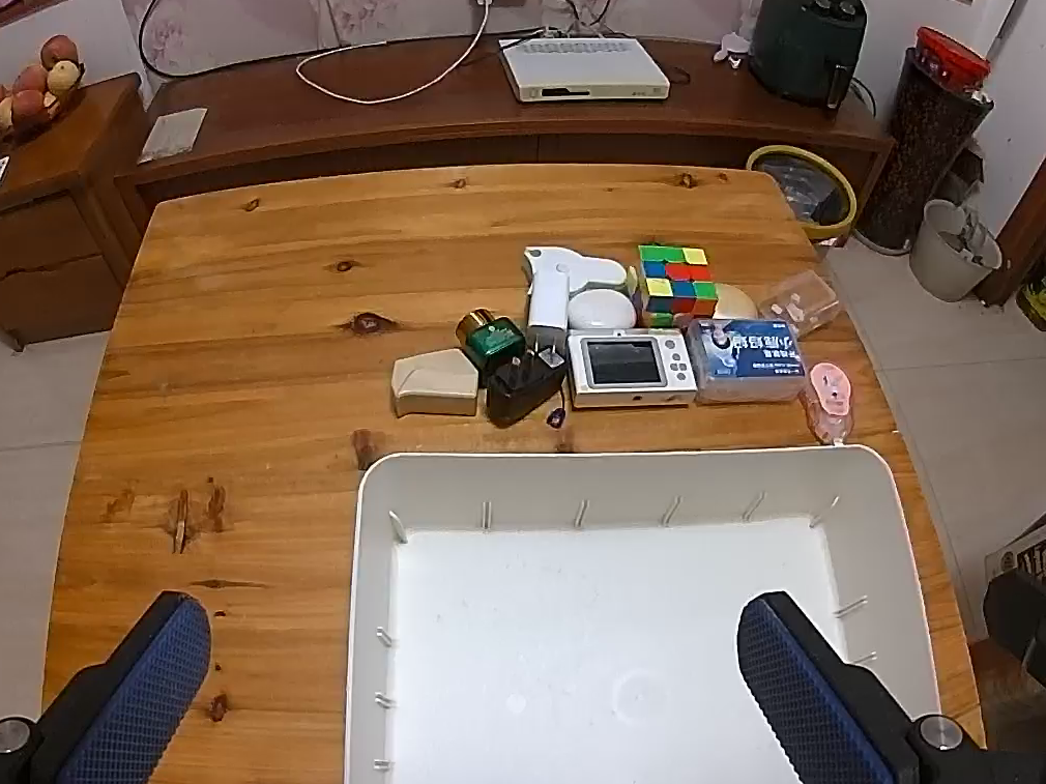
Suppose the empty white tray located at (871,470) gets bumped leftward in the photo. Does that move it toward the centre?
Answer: yes
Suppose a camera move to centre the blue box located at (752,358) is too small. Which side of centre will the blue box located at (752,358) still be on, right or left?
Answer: right
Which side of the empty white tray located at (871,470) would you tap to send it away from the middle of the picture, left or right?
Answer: left
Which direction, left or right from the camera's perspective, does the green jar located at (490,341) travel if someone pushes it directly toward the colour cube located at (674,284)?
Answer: right
